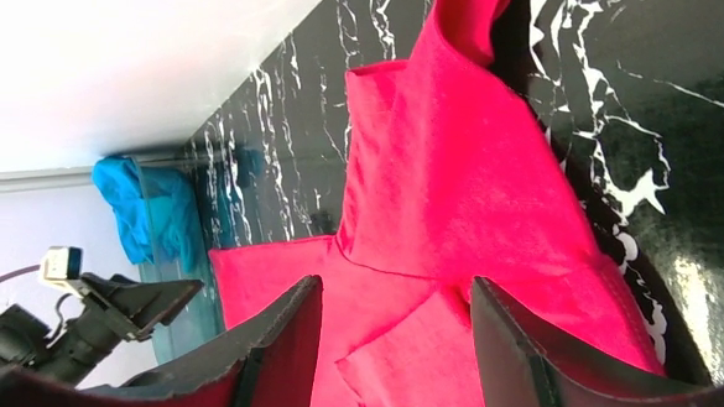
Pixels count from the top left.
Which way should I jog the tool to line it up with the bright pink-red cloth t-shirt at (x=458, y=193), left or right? right
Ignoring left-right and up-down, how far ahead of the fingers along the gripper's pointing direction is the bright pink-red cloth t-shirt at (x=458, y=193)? 3.0 inches
